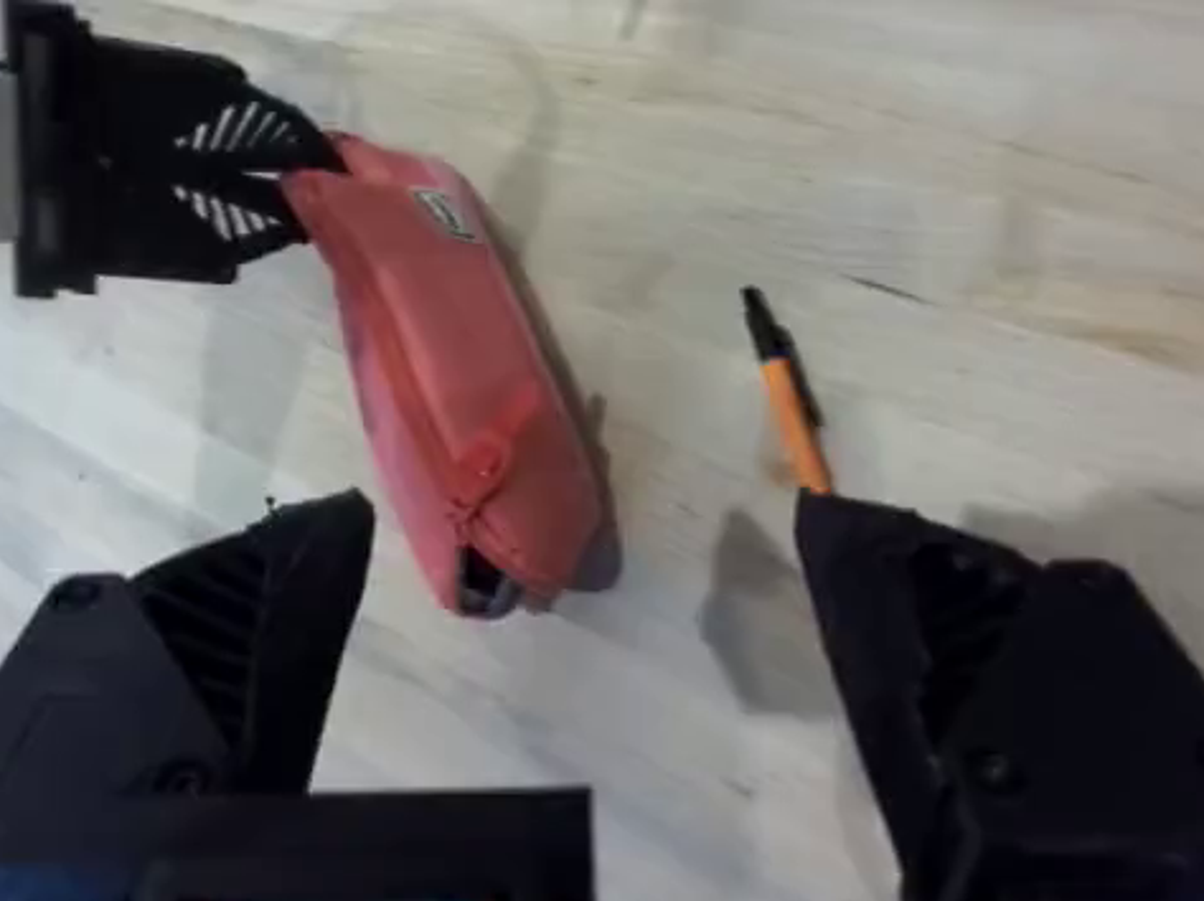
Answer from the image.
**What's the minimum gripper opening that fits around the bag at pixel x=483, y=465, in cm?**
8.0 cm.

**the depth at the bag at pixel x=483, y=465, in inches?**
13.6 in.

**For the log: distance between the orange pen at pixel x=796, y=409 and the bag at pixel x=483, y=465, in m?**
0.127 m.

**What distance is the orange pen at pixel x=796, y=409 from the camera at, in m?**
0.372 m.

